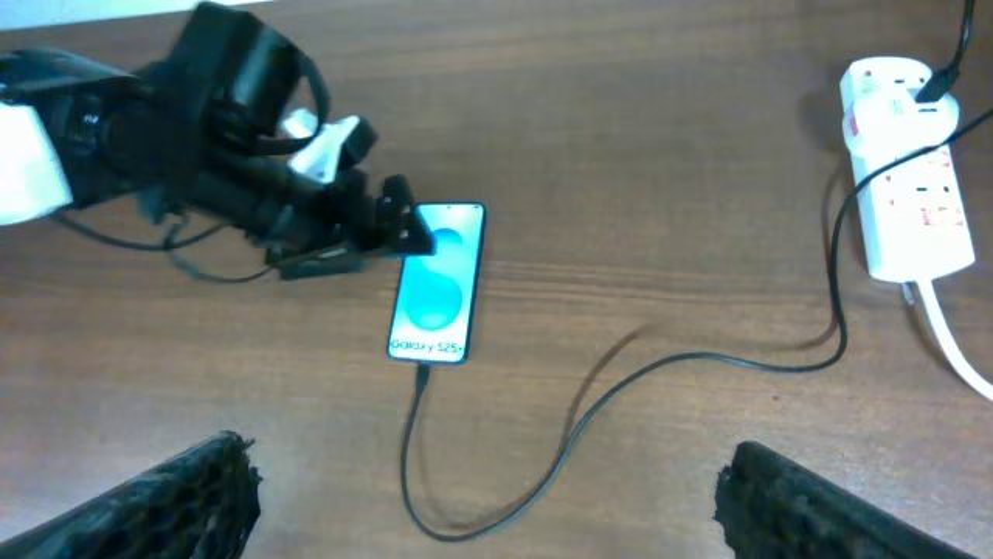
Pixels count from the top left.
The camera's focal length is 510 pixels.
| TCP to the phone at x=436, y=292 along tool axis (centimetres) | 34.7 |
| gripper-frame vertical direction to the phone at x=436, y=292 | down |
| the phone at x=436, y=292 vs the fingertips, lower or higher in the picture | higher |
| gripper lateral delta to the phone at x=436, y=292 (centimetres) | 5.4 left |
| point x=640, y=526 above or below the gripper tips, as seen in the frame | below |
